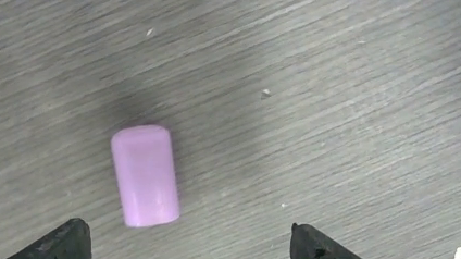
To move the stubby pink-purple plastic cap seen at (145, 175) toward the frame edge it is already nearest, should the wrist yaw left or right?
Right.
If a hook dragged the stubby pink-purple plastic cap seen at (145, 175) horizontally until it lined up with the picture's centre, would it move left or right?
Right.
